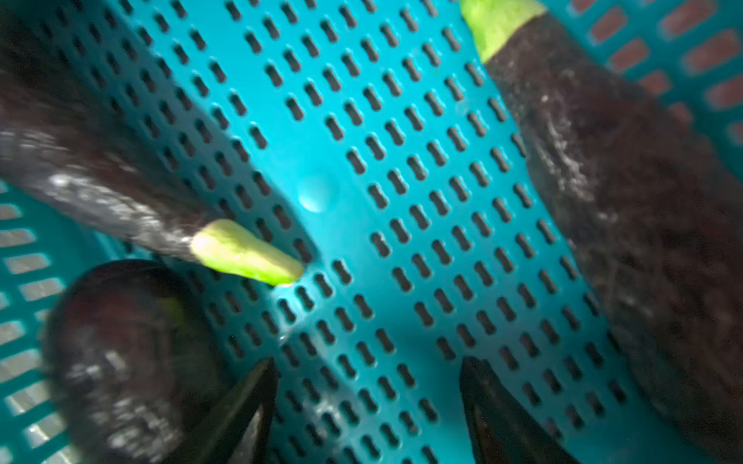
Which ways, and how much each, should the gripper shift so its fingertips land on the teal perforated plastic basket at 303,105? Report lengths in cm. Use signs: + is right and down and forward. (-2.6, -8.2, 5.0)
Where does the dark eggplant at 140,379 sit, left or right, with respect to the gripper? left
What distance separates the dark eggplant at 140,379 from the camera? Report lengths in cm. 7.5
